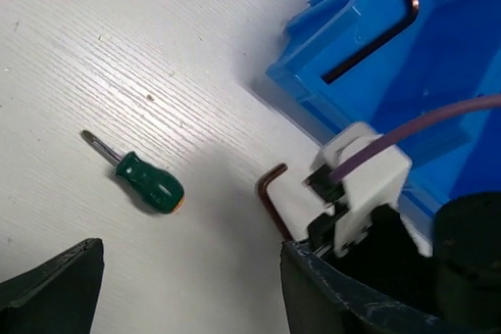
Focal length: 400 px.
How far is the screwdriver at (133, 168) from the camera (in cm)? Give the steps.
True size: about 9.9 cm
Opposite edges: (85, 130), (180, 206)
Size in the image = sqrt((180 - 85)^2 + (206 - 130)^2) = 122 px
Depth = focal length * true size / size in the image = 400 * 9.9 / 122 = 32.5 cm
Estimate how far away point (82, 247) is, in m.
0.13
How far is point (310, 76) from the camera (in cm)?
33.8
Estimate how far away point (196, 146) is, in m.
0.37
